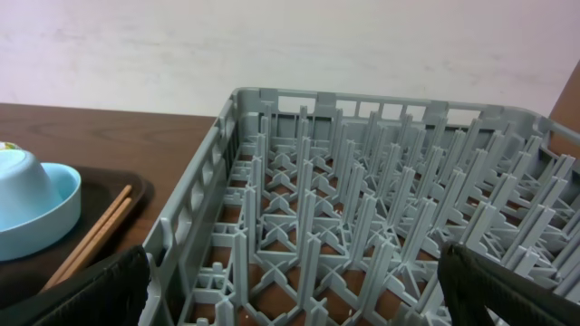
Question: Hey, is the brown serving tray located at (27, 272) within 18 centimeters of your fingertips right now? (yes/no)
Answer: No.

